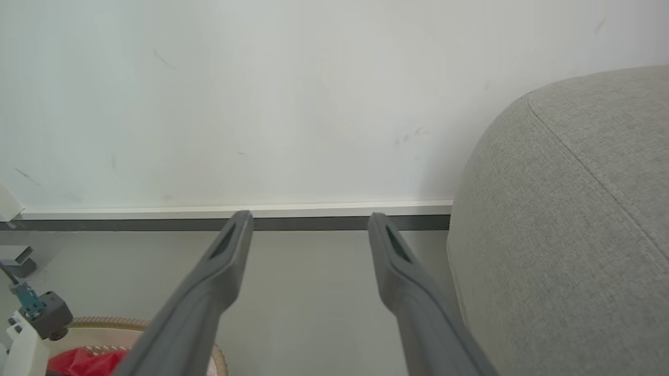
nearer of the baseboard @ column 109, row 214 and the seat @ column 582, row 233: the seat
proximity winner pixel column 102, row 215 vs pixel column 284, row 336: pixel column 284, row 336
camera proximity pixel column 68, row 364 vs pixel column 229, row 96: pixel column 68, row 364
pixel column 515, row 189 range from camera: 9.6 inches
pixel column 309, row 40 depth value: 16.2 inches
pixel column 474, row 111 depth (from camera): 17.9 inches
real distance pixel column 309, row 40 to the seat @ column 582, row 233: 14.7 inches
